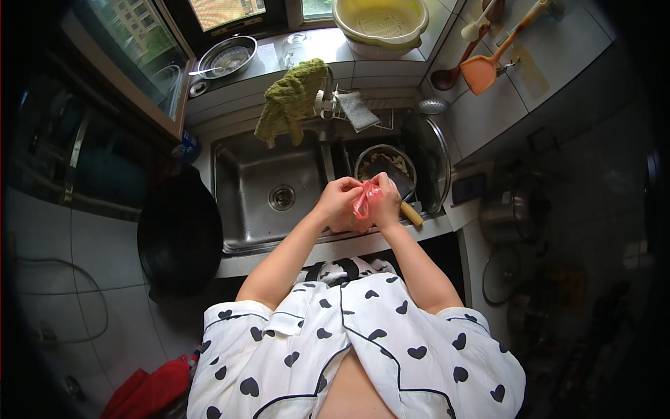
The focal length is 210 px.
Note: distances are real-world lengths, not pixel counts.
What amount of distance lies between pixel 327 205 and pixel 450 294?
29.2cm

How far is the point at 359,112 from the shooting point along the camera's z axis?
52.1 centimetres

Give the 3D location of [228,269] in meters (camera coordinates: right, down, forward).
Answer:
(-0.311, 0.201, 0.582)

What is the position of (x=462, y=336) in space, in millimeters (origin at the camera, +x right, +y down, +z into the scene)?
(163, 164, 189)

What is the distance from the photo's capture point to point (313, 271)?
1.684ft

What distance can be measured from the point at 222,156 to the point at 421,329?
0.80 m

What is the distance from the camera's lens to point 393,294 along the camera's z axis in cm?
31.8

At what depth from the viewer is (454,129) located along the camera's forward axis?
1.777 ft

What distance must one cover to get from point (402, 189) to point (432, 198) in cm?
11.6

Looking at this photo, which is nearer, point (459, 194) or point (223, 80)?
point (223, 80)

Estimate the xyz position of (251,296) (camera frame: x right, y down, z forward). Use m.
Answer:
(-0.127, 0.149, 0.308)

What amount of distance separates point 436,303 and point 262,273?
1.003 ft

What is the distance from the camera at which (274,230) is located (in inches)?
32.45

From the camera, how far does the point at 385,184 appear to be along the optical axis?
0.43 m

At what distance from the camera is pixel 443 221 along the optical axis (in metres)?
0.63

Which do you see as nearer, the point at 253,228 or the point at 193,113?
the point at 193,113

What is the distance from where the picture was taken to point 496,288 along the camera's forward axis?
559 millimetres

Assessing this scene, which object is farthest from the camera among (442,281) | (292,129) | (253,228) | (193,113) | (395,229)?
(253,228)

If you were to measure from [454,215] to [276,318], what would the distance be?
24.62 inches

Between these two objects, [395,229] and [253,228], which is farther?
[253,228]

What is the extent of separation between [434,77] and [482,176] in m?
0.37

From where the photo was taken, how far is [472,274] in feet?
1.92

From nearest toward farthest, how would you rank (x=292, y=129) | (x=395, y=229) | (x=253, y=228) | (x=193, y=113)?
1. (x=395, y=229)
2. (x=292, y=129)
3. (x=193, y=113)
4. (x=253, y=228)
